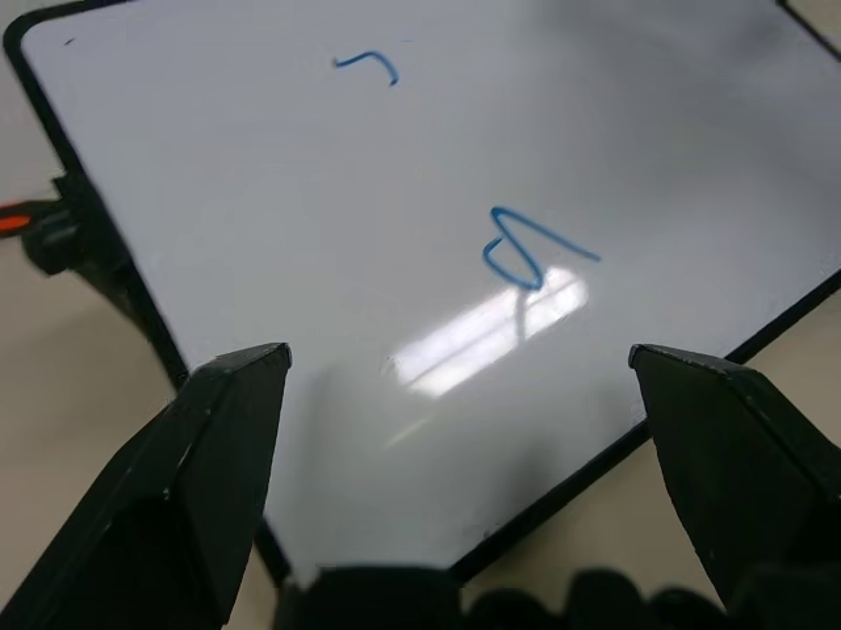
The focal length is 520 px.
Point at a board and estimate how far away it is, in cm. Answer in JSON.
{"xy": [319, 256], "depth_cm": 14.5}
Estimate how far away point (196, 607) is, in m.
0.068
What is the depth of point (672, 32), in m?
0.210
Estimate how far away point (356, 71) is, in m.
0.174
